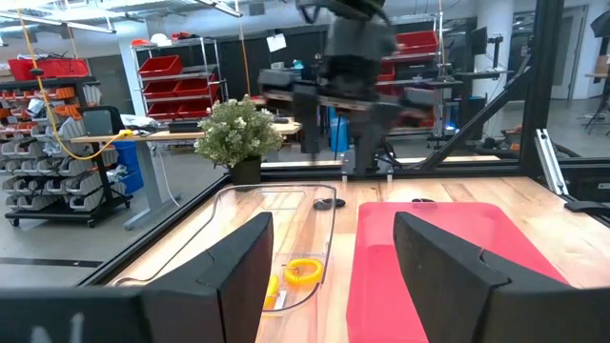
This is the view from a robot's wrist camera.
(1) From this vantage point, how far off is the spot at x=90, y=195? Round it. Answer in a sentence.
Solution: That's 9 feet.
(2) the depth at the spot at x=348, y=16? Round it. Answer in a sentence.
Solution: It's 1 foot away.
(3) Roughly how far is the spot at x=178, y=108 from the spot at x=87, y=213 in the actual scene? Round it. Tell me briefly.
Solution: Roughly 8 feet.
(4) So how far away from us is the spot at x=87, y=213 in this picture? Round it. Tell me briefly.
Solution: About 9 feet.
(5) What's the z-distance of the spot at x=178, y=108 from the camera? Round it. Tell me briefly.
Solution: Somewhere near 15 feet.
